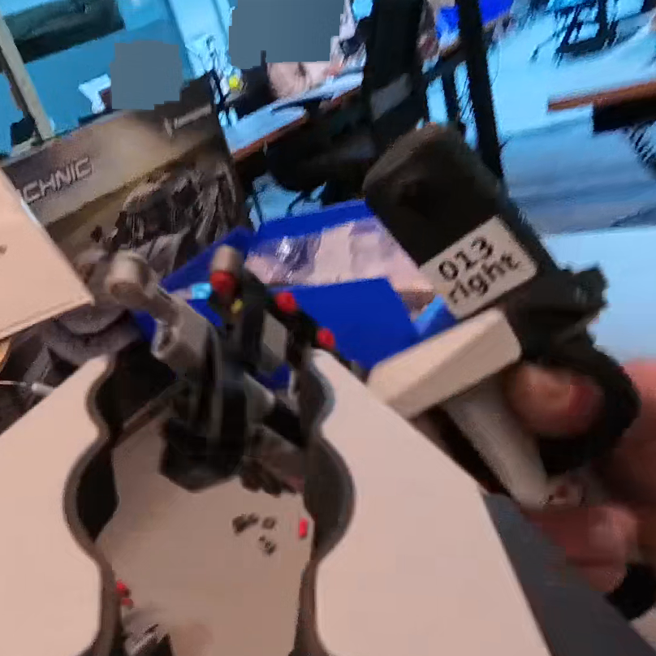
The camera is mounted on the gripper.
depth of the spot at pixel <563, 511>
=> 239mm.
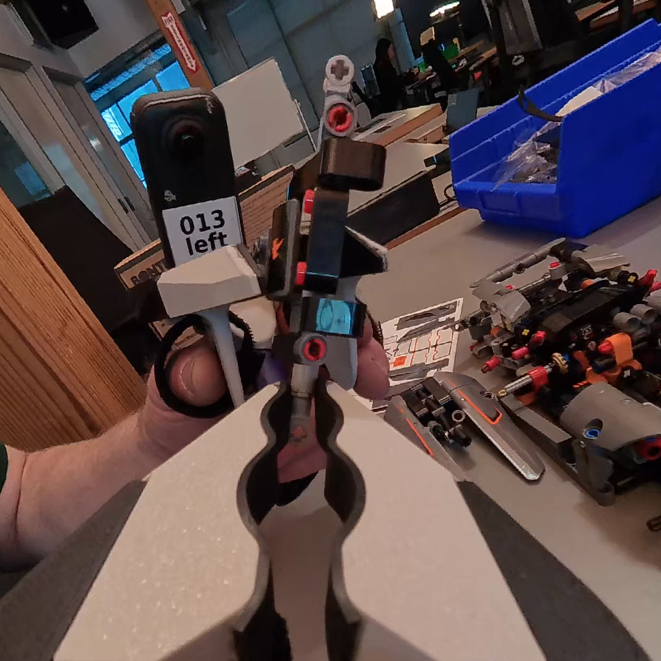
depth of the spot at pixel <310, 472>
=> 247mm.
